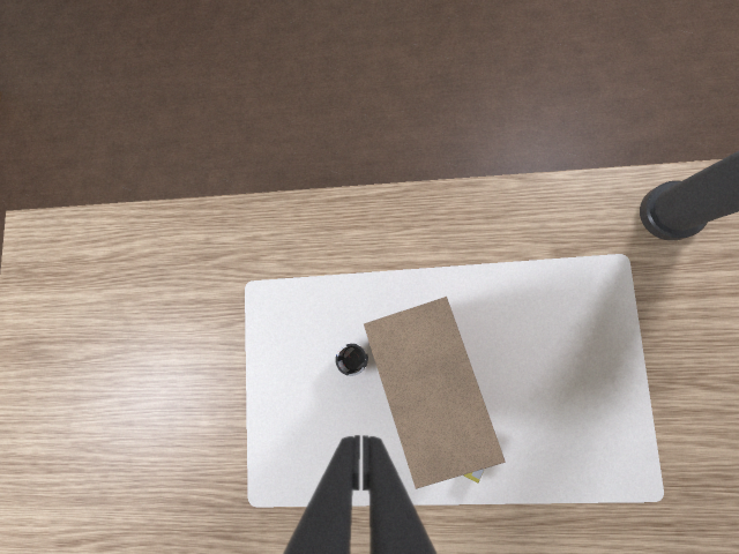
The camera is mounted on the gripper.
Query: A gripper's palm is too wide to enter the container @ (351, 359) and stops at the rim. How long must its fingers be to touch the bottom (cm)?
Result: 3.7
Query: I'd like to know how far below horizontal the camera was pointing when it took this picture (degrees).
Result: 80
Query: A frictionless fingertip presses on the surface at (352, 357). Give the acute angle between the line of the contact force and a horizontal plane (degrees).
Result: 90
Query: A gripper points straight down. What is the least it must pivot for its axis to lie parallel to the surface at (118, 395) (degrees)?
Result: 90
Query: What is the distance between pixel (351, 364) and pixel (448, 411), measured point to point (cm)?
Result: 27.0
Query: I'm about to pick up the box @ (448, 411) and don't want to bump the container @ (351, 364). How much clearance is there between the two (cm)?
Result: 3.3
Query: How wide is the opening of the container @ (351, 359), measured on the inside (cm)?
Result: 4.2
